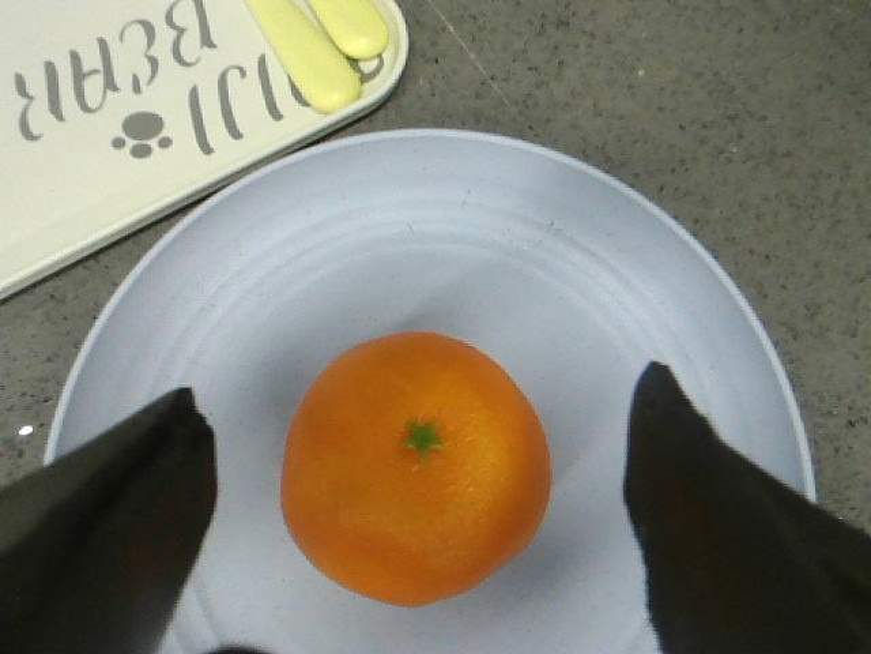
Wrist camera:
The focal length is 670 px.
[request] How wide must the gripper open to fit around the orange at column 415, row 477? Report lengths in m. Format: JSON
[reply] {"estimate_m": 0.070}
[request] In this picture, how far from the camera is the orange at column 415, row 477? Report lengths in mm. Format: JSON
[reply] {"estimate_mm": 163}
